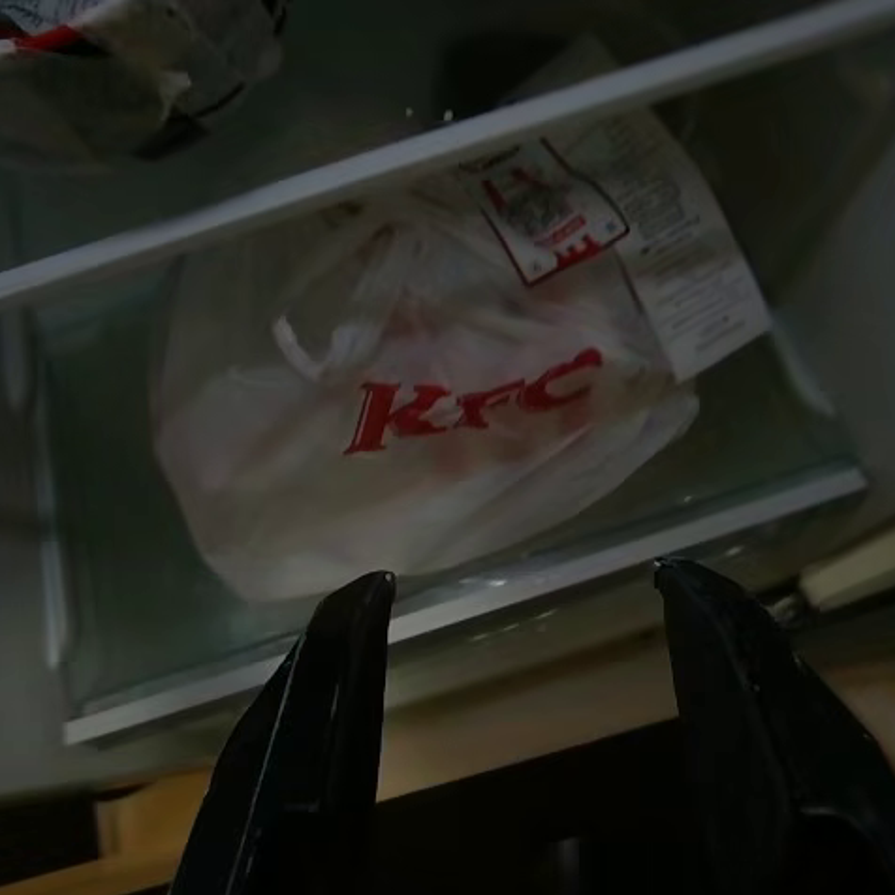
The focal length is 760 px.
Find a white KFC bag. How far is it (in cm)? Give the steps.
Position in the image: (373, 403)
Opposite edges: (161, 464), (636, 306)
Apparent span = √((636 − 161)² + (464 − 306)²) = 501 px
Physical span ≈ 18.9 cm
Distance = focal length × physical span / apparent span = 760 × 18.9 / 501 = 28.7 cm
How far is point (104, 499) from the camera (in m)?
0.379
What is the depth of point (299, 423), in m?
0.274
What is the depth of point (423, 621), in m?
0.336
